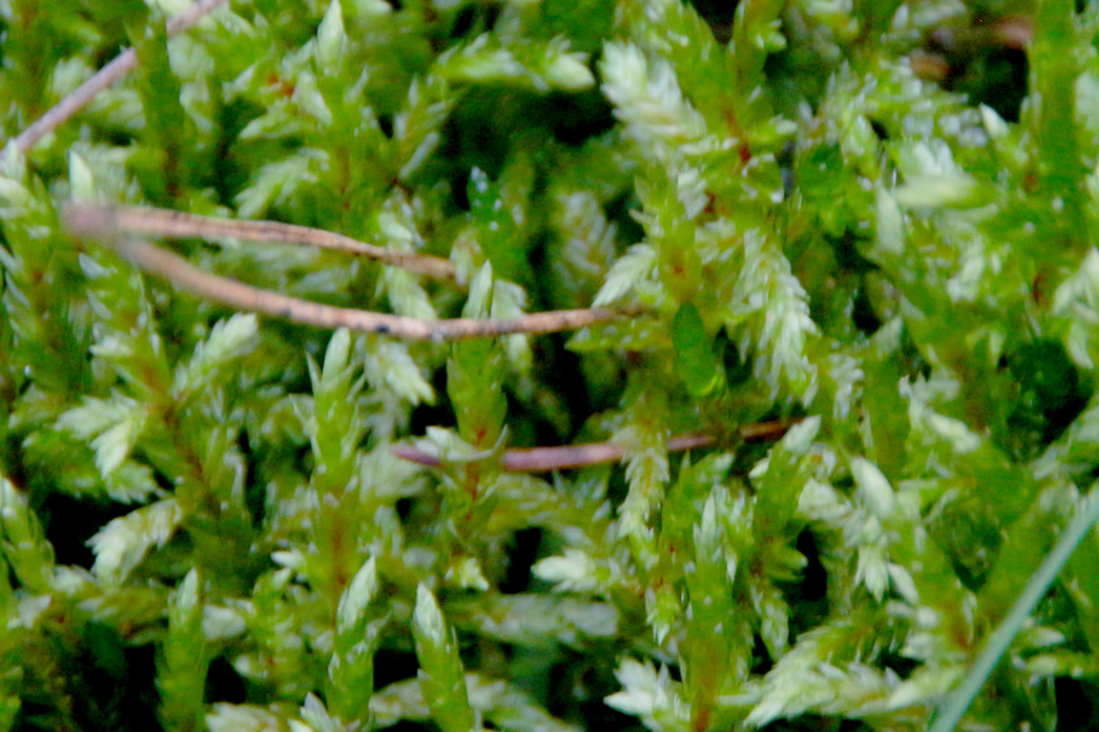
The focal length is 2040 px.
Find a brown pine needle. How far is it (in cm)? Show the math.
Position in the image: (345, 315)
Edge pixels: (109, 245), (636, 315)
Apparent span = √((636 - 109)² + (315 - 245)²) = 532 px
Real span ≈ 3.8 cm
Distance = focal length · real span / apparent span = 2040 · 3.8 / 532 = 14.6 cm
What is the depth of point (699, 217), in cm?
15.6
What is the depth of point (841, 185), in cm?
15.3
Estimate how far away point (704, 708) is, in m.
0.14
